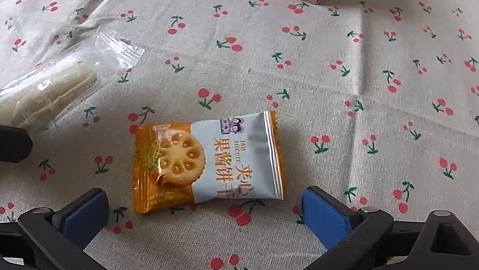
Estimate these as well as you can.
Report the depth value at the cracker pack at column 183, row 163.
From the lens, the cracker pack at column 183, row 163 is about 15.3 centimetres away.

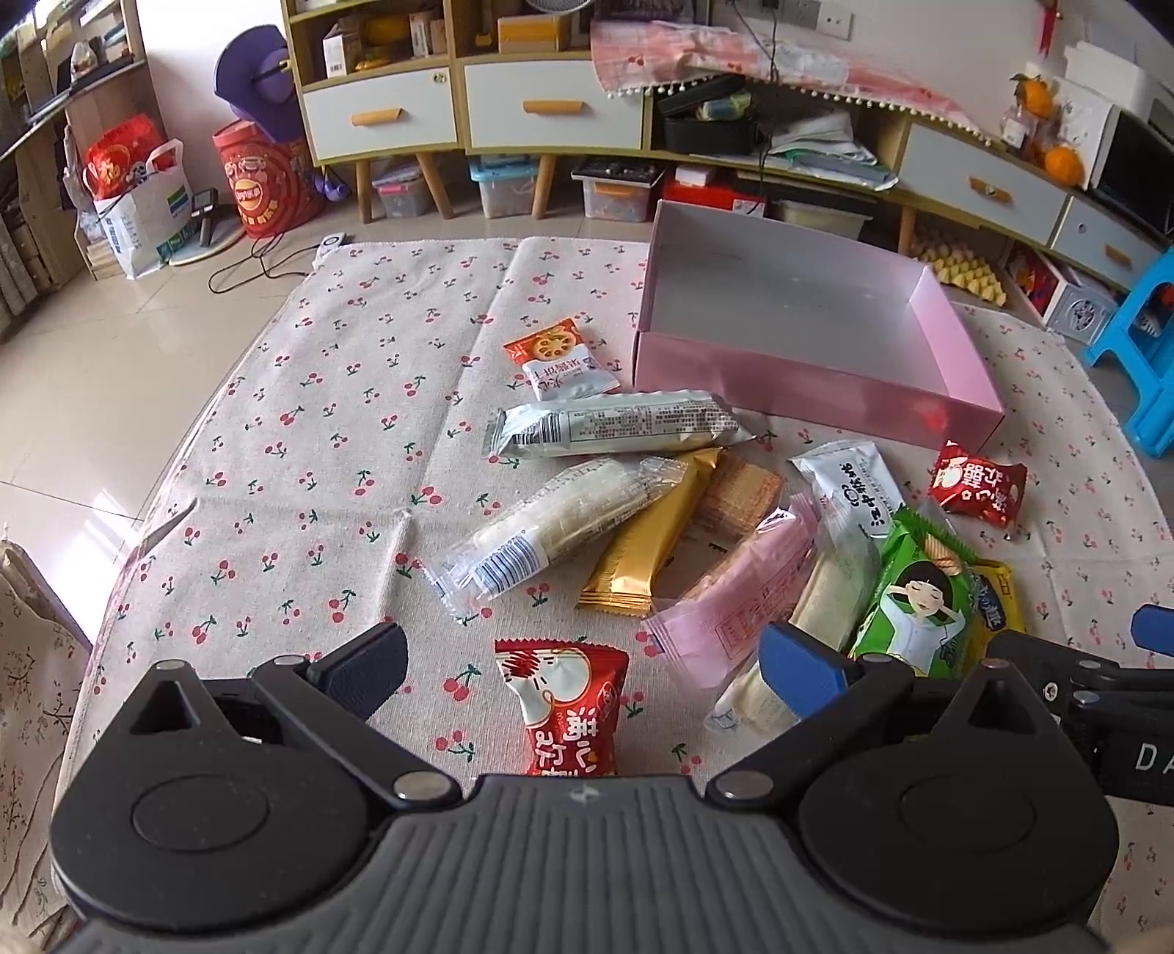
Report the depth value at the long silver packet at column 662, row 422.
From the lens, the long silver packet at column 662, row 422 is about 27.8 centimetres away.

